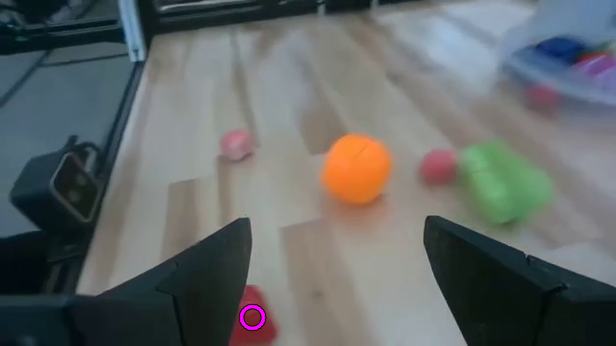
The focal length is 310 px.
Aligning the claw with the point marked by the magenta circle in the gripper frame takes 4.2 cm left and 7.6 cm down.
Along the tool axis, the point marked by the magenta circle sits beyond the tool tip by 3.5 cm.
